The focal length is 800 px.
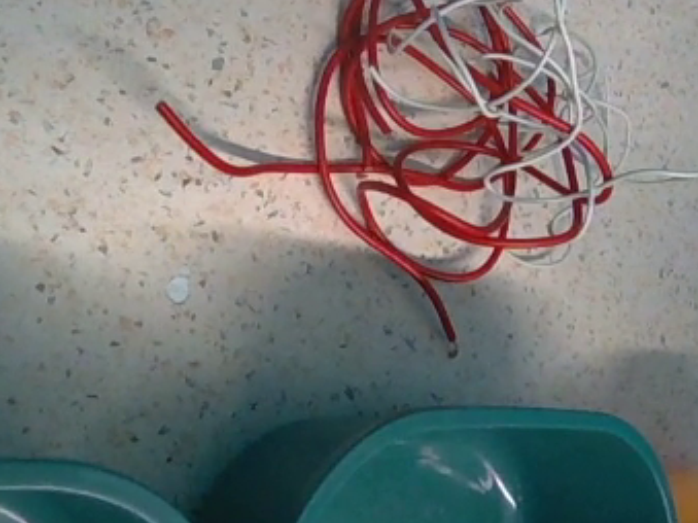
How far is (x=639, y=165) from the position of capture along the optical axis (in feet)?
1.266

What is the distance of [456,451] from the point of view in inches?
11.75

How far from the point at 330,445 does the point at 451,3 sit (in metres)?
0.176

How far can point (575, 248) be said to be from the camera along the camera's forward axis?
0.354 meters

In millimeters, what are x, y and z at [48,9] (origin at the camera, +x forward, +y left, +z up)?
(218, 84, 70)

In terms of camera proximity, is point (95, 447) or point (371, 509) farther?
point (371, 509)

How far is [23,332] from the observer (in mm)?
215

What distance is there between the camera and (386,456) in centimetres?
28.2

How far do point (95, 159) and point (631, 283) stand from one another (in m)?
0.257

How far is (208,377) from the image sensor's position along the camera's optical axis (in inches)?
9.74

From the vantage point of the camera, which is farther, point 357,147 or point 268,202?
point 357,147

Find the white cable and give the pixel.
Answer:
(532, 50)

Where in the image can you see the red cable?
(357, 122)

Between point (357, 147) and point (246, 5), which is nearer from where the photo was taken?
point (246, 5)

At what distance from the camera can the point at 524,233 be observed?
334 mm

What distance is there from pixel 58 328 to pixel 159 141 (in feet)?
0.199

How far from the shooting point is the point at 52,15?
0.218 m

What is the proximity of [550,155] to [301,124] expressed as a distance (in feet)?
0.419

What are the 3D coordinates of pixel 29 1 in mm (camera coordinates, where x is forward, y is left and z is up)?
(215, 88, 72)
